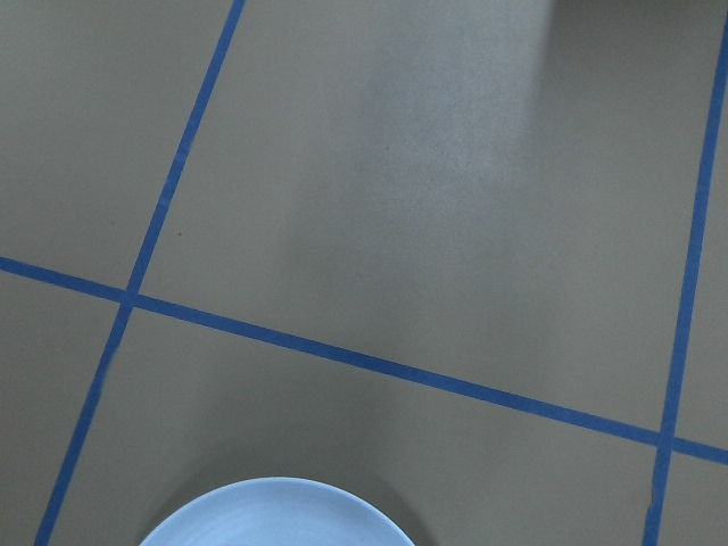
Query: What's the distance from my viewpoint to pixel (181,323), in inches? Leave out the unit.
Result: 15.2
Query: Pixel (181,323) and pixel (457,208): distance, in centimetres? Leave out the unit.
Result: 22.5
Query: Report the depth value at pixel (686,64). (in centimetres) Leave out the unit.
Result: 42.9
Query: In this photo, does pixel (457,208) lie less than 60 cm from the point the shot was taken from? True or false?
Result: true
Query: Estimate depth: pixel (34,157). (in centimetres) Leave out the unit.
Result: 41.0
